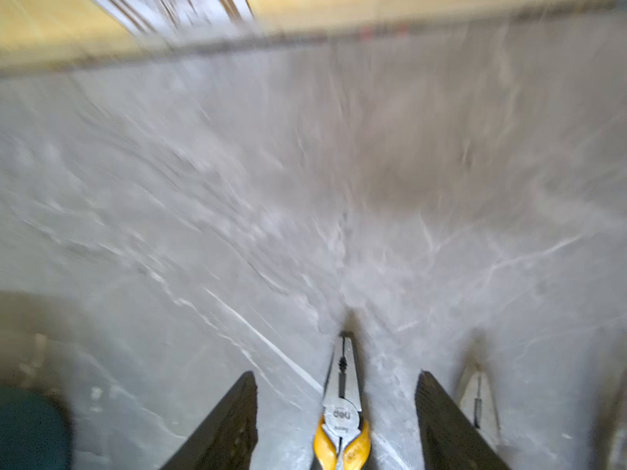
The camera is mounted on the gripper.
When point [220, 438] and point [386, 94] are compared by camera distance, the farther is point [386, 94].
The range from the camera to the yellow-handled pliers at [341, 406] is 5.8 inches.
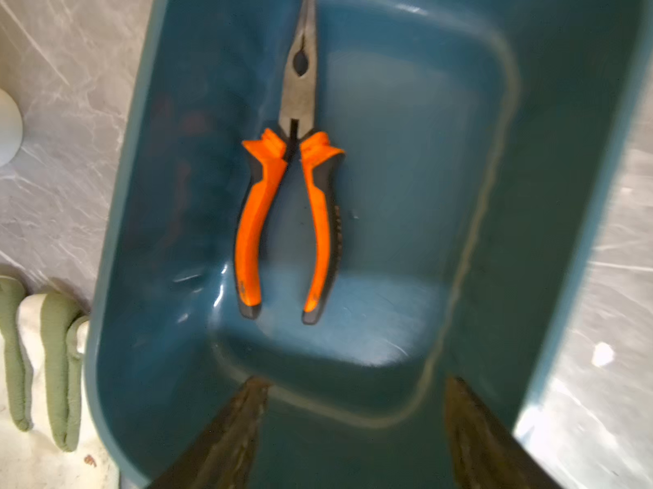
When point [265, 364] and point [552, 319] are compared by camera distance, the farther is point [265, 364].
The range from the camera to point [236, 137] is 6.0 inches.
